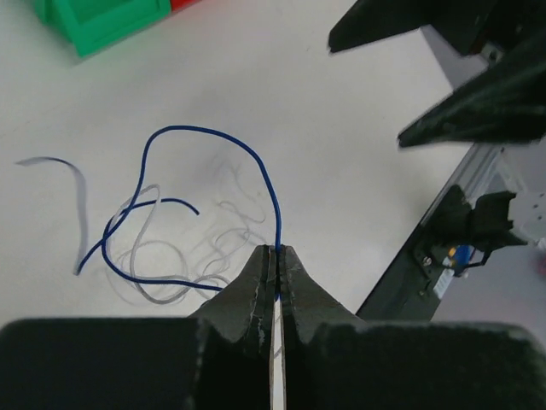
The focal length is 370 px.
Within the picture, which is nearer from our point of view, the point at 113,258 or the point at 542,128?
the point at 542,128

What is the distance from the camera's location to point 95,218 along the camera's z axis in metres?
0.380

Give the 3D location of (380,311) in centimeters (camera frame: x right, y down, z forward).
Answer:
(16.4, 16.3, 56.0)

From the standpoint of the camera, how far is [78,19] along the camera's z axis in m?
0.351

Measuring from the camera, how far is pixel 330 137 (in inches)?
21.61

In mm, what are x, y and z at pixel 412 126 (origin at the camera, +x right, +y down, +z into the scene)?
(67, -37, 176)

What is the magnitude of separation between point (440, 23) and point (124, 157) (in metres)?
0.322

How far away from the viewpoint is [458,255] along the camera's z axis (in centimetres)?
65.8

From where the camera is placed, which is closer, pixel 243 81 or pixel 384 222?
pixel 243 81

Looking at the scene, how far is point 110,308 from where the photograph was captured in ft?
1.238

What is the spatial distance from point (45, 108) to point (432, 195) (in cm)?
58.9

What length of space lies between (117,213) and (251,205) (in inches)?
6.20

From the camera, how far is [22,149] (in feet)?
1.165

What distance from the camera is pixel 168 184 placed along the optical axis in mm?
422

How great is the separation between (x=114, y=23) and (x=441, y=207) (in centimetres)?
57.5

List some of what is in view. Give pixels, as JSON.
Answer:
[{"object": "blue cable", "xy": [211, 131]}]

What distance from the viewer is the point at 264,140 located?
0.491 meters

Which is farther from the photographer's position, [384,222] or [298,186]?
[384,222]
